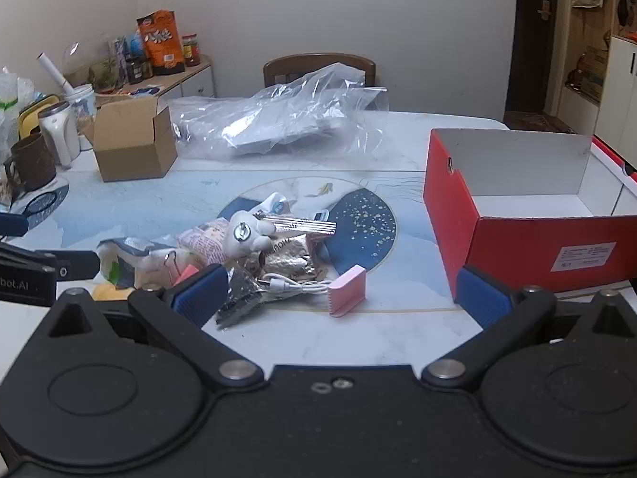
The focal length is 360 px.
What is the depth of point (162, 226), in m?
0.436
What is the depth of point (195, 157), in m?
0.588
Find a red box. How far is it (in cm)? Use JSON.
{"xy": [541, 240], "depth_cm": 30.2}
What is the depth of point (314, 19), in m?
1.116
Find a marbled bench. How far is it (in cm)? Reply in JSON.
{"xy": [399, 331], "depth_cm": 31.4}
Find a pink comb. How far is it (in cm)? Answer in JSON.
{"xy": [346, 289], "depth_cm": 31.9}
